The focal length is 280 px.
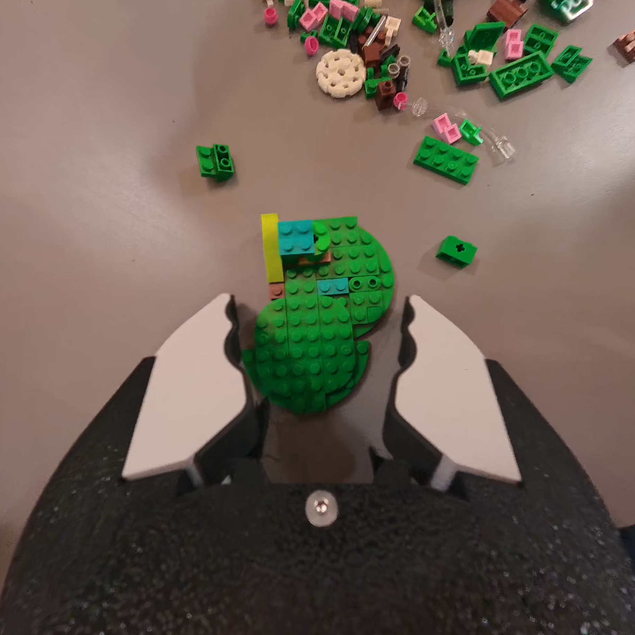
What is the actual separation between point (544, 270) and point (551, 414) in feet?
0.24

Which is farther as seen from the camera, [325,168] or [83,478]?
[325,168]

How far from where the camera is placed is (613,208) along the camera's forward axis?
0.15 metres

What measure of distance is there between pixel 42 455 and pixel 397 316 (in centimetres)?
19.0

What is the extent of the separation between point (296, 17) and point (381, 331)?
18.6cm

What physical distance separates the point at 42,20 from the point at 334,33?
173 millimetres

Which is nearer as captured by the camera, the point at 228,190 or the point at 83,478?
the point at 83,478

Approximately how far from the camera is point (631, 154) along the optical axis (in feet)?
0.51

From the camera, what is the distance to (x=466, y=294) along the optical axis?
147 millimetres

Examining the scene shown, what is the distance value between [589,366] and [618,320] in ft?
0.10

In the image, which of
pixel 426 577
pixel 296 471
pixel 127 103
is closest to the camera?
pixel 426 577

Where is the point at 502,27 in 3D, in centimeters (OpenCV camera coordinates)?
(10.3, -16.1, 15.2)

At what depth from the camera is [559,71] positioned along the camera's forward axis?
0.16 meters

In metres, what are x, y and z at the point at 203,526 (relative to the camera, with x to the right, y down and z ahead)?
(-0.019, 0.035, 0.048)

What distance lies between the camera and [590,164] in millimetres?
155

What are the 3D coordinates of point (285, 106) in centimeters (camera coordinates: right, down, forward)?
(-1.8, -12.2, 15.9)

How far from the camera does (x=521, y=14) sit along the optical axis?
0.16m

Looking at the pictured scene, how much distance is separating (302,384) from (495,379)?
8.0cm

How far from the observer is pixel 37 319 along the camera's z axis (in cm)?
14.5

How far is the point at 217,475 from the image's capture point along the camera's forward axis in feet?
0.22

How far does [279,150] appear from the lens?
15.6 cm

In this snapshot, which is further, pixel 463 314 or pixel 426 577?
pixel 463 314

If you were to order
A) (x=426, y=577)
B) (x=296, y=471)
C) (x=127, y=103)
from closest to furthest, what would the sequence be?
(x=426, y=577) < (x=296, y=471) < (x=127, y=103)
